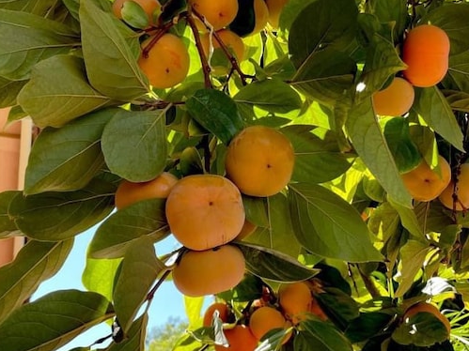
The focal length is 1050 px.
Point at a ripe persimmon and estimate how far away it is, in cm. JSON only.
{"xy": [205, 211], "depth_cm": 94.4}
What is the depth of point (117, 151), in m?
0.965
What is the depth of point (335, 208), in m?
1.131
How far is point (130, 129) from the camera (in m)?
0.987
